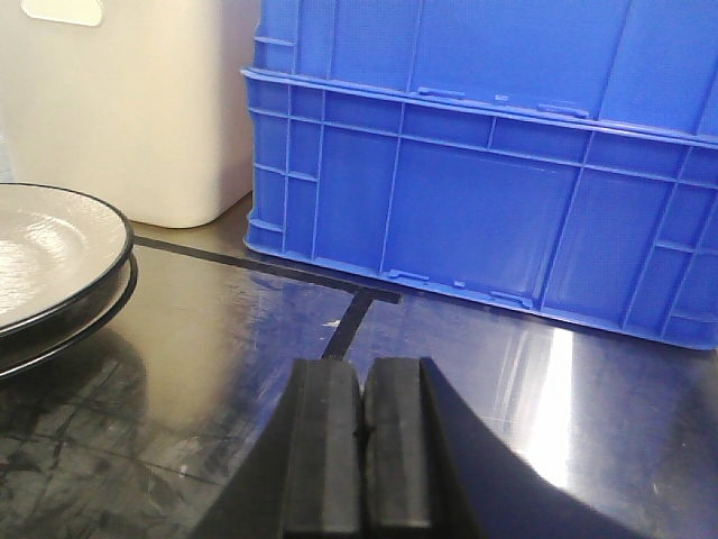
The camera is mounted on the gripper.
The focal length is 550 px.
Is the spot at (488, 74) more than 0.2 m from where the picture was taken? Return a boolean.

true

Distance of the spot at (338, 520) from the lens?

0.073 m

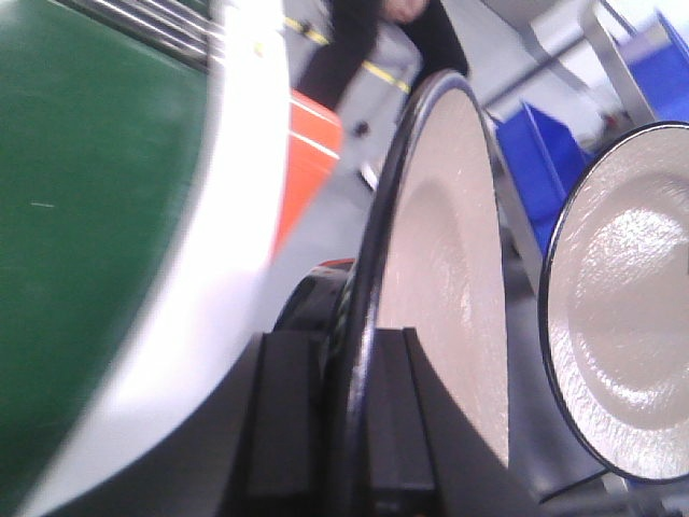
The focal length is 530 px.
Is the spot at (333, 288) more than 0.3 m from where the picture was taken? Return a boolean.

false

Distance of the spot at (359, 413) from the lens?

0.083 m

